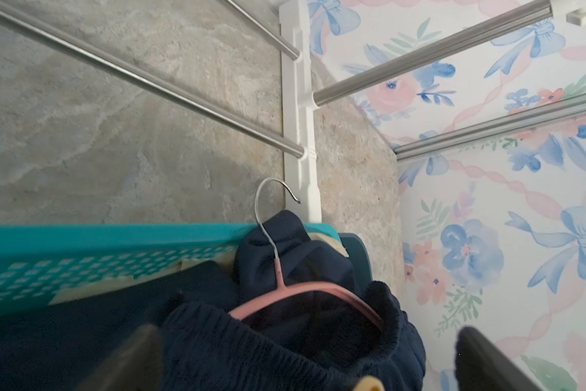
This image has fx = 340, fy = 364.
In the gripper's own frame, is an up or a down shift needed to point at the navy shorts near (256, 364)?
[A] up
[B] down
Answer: B
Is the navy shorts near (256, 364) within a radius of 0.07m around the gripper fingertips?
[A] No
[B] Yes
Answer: A
